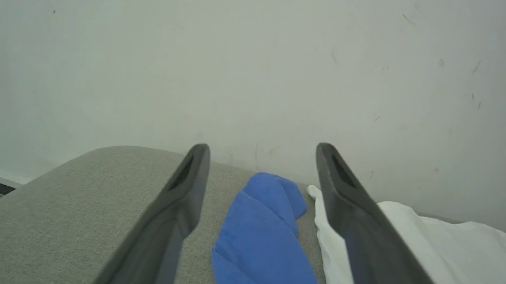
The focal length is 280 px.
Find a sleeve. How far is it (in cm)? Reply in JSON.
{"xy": [265, 247], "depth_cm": 29.0}
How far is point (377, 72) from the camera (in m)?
0.526
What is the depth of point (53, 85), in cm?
64.9
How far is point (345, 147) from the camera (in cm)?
58.0
